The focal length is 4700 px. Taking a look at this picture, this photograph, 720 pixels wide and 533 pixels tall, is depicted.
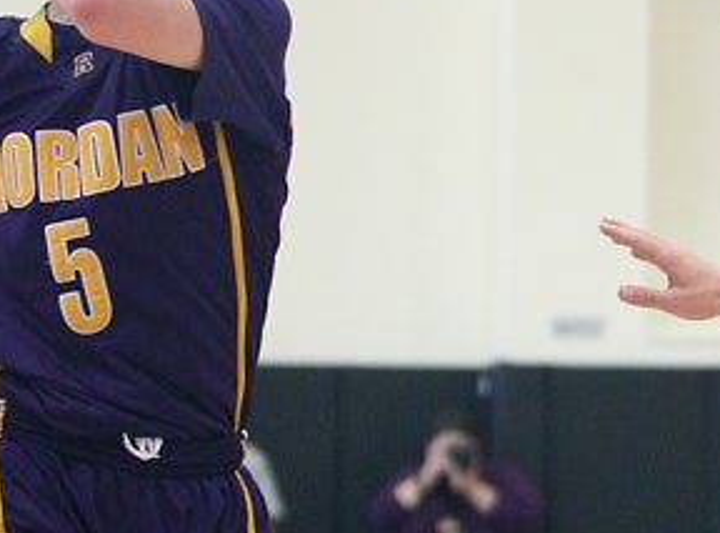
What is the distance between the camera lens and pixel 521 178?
61.5ft

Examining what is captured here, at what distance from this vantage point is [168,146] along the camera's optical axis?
258 inches

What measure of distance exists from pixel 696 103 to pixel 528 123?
84 centimetres

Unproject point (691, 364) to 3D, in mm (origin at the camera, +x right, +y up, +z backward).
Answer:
(1317, -388, -18694)

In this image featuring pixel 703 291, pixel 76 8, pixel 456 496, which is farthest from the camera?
pixel 456 496

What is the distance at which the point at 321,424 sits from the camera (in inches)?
748

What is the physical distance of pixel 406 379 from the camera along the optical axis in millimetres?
19082

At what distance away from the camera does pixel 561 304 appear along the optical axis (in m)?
18.7

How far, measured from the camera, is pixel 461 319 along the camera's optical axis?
19296 mm

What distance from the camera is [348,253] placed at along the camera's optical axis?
757 inches

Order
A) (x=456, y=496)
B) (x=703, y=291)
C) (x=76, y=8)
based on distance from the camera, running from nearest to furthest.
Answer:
(x=76, y=8) < (x=703, y=291) < (x=456, y=496)

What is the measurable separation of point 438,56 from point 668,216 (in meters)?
1.15

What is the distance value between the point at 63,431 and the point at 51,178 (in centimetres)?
36

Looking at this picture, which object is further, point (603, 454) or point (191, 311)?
point (603, 454)

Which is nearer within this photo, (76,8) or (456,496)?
(76,8)

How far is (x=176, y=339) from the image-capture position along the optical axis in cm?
651

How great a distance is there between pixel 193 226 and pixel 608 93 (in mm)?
12329

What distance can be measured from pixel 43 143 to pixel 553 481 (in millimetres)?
12303

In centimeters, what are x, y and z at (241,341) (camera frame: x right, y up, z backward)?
(-17, -11, -667)

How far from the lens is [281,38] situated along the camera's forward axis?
673 centimetres

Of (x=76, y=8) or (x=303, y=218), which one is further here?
(x=303, y=218)

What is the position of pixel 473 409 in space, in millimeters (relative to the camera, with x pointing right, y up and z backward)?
(462, -579, -19111)

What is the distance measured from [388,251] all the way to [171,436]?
12761 mm
